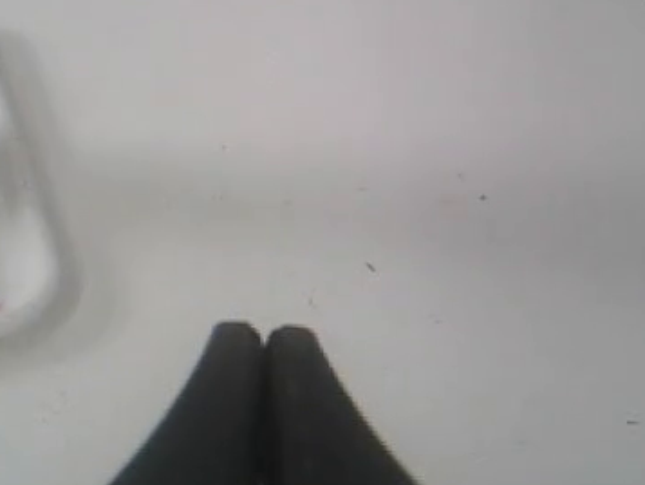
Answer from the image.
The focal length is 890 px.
- Estimate how far from the lens the spot at [84, 123] is. In inches, please.
- 17.0 inches
- Estimate how far from the lens the spot at [609, 456] is. In inches, please.
- 12.7 inches
- Estimate how far from the lens the spot at [246, 288] is. In inches, please.
- 14.2 inches
